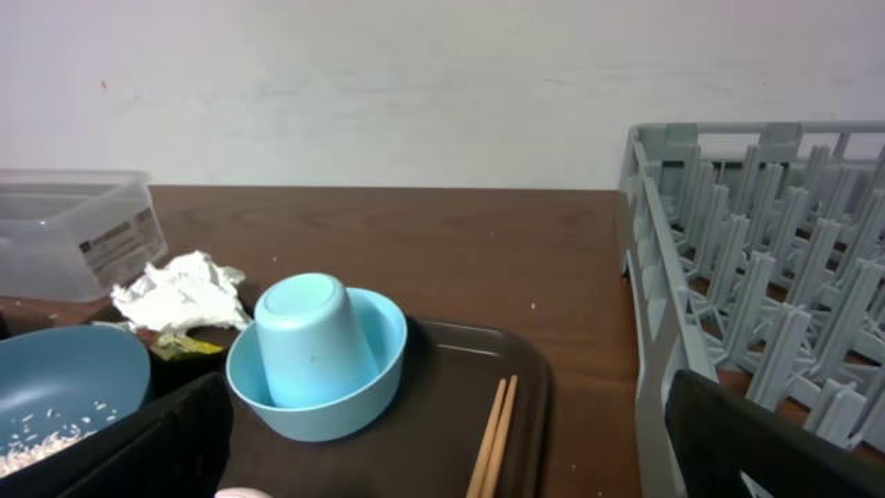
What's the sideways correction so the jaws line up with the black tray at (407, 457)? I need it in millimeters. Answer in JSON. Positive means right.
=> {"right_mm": -20}
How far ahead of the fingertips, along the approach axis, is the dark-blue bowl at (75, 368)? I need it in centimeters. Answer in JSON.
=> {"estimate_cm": 20.1}
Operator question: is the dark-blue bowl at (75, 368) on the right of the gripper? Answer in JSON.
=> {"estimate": false}
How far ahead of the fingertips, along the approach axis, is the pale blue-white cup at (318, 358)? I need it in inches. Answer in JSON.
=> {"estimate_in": 5.6}
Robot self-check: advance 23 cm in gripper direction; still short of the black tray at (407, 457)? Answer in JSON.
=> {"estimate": false}
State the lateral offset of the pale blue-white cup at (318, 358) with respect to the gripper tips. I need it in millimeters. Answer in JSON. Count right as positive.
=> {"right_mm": -72}
